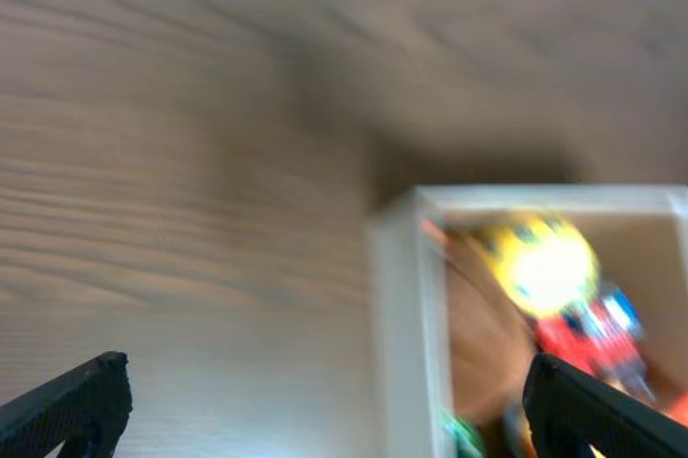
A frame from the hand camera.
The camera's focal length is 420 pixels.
The camera sees the box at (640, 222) at a depth of 0.286 m.
The left/right displacement of the yellow ball relative to the tool tip is 0.134 m right.
The yellow ball appears at a camera distance of 0.256 m.
